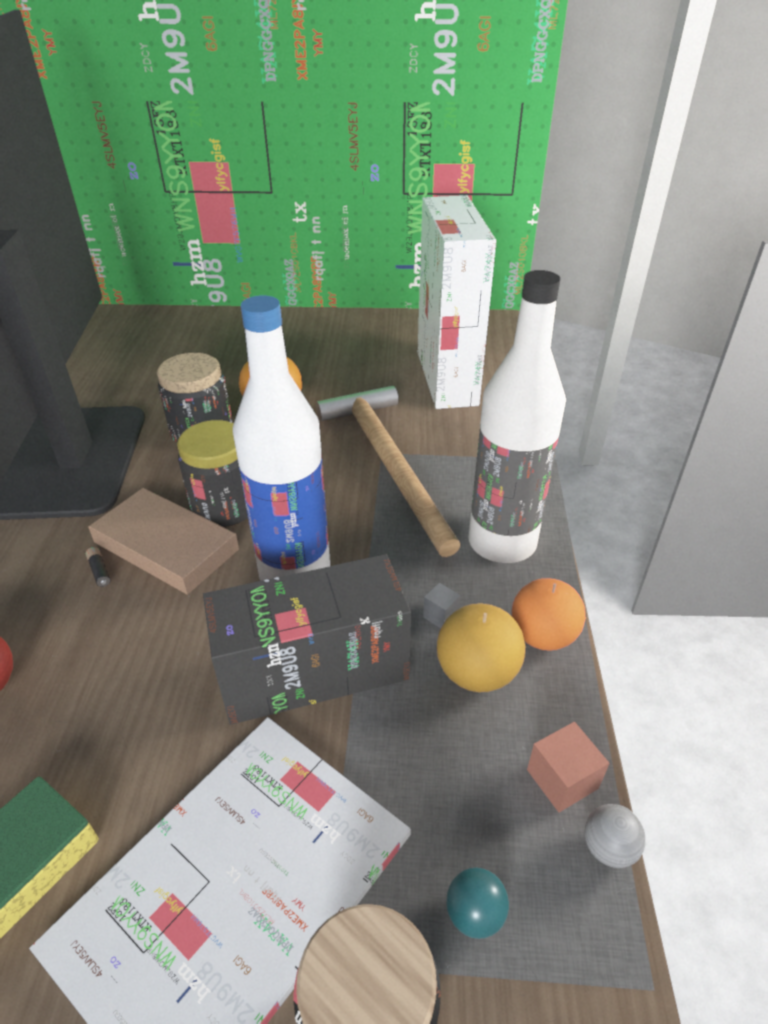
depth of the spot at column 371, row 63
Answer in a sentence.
I'd estimate 96.9 centimetres.

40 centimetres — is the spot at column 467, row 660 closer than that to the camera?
No

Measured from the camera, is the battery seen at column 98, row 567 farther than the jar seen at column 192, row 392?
No

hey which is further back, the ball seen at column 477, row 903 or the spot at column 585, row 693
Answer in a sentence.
It's the spot at column 585, row 693.

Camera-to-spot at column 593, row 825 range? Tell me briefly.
Depth: 51.0 centimetres.

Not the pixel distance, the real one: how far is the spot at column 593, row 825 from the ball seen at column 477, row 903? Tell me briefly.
~10.6 centimetres

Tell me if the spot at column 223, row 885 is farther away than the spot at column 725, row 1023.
No

